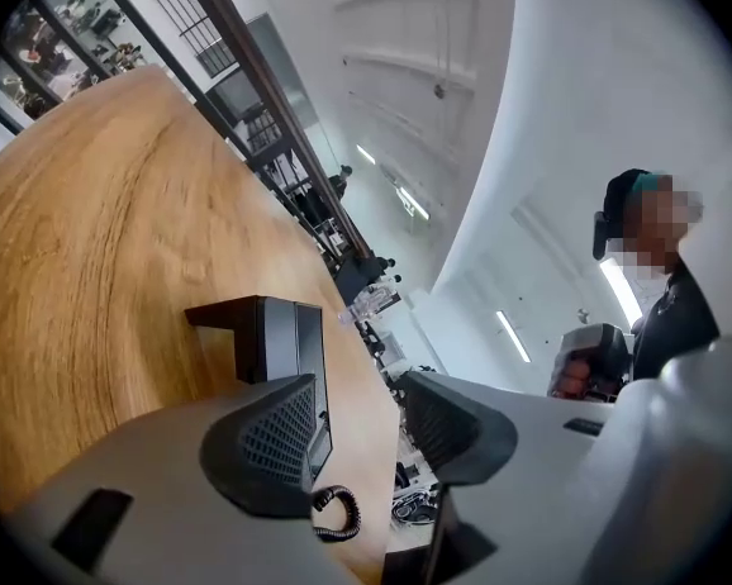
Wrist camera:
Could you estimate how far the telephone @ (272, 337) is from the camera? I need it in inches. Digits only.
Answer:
5.1
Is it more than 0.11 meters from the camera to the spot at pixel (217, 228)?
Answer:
Yes.
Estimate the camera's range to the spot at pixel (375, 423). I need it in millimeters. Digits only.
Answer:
483
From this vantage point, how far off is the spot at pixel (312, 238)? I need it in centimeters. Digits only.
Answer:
98.5
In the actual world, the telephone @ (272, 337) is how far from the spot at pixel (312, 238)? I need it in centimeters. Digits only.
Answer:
94.0
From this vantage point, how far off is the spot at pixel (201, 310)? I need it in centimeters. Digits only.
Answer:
13.5
